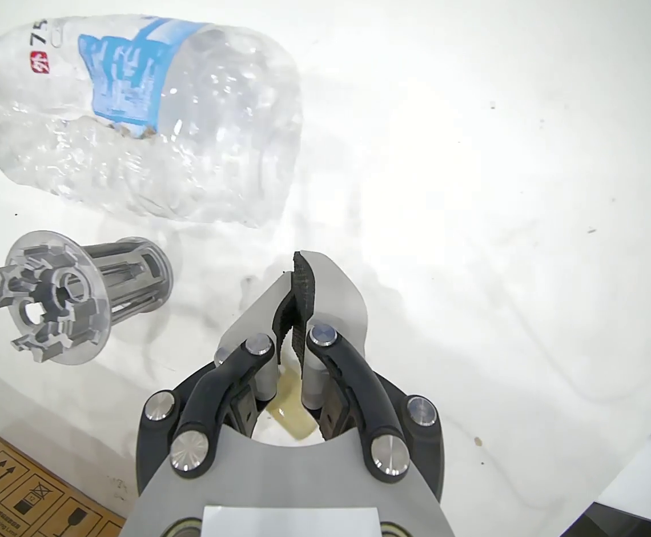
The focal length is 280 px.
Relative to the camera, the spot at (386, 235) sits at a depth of 131 millimeters.
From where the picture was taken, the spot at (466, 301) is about 134 millimeters away.
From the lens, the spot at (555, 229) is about 124 millimeters away.
